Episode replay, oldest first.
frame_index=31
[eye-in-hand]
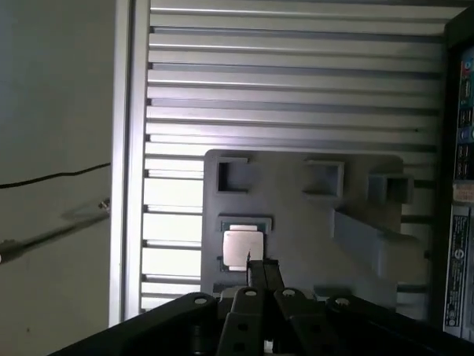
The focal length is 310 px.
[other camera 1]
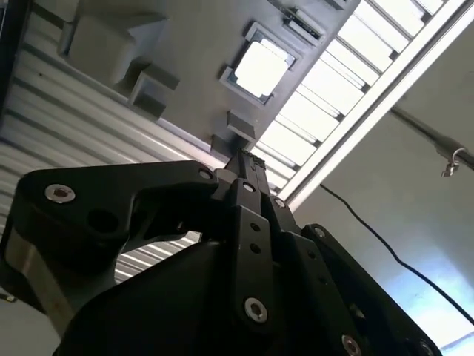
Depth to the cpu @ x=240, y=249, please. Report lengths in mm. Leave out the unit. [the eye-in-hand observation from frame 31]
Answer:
326
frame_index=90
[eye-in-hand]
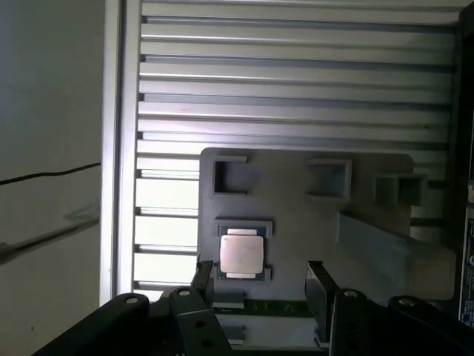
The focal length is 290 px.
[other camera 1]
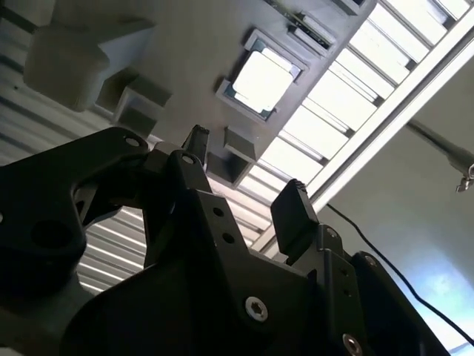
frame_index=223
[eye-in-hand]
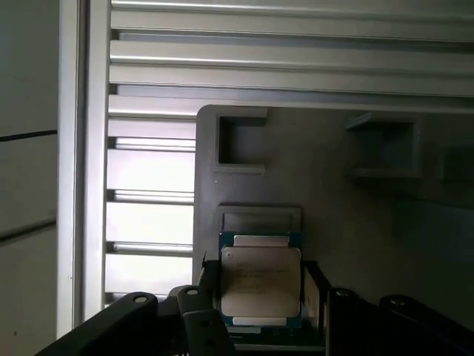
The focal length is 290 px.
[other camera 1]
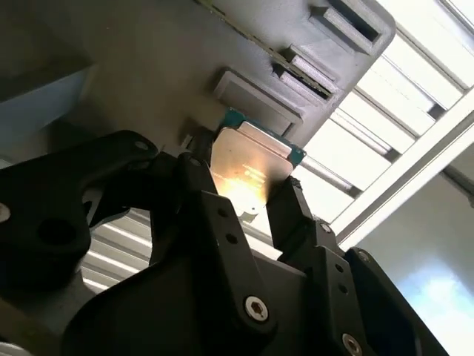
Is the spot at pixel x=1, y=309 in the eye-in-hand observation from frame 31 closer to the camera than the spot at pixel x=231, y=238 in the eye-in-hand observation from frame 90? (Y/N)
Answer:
N
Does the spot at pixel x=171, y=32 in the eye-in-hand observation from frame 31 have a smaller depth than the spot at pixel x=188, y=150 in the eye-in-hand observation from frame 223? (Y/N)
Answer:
N
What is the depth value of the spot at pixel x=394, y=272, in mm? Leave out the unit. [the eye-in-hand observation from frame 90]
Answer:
171
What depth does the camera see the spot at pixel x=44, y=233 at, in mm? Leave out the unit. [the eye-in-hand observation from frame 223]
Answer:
1069
